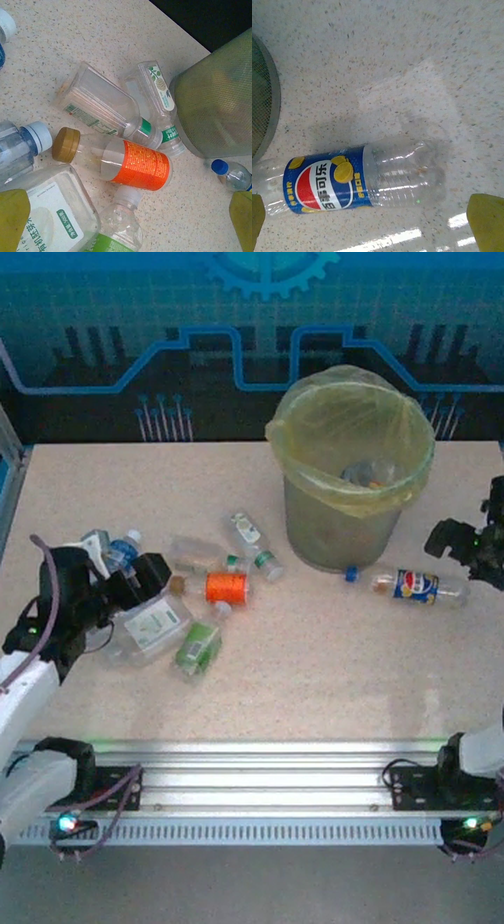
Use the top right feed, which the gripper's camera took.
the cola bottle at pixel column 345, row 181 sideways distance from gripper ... left by 1.5 cm
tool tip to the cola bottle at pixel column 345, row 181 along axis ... 6.4 cm
